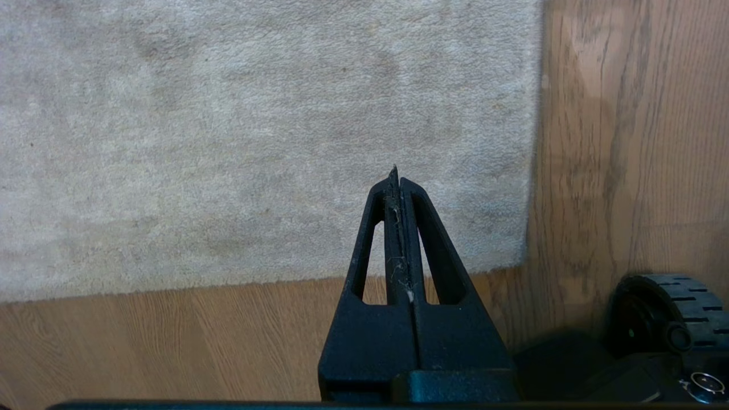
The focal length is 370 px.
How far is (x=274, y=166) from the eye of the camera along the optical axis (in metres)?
0.471

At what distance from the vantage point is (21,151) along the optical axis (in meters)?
0.496

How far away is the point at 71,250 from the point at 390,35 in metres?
0.563

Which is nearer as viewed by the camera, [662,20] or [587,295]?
[662,20]

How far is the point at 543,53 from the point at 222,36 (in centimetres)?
36.9

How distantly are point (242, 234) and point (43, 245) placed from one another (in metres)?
0.327

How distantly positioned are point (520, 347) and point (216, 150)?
0.526 m

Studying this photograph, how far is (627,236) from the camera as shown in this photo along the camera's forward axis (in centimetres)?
48.9

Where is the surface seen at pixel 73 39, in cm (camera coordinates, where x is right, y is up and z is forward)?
(-34.7, 20.6, 43.2)

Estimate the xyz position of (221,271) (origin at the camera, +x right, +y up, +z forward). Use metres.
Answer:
(-0.210, -0.087, 0.534)

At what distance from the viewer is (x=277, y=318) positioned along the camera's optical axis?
570 millimetres

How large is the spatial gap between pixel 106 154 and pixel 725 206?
81.0 centimetres

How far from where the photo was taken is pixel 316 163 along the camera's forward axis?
46.7 centimetres

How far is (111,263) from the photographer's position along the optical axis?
55.6 cm

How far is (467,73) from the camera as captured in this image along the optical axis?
0.419 meters

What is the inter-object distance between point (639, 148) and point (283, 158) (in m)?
0.441

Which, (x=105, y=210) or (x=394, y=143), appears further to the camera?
(x=105, y=210)

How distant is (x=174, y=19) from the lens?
1.365ft

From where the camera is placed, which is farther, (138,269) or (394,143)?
(138,269)

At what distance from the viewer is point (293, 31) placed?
41.3 centimetres

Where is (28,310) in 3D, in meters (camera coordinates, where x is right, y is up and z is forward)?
(-0.563, -0.165, 0.611)
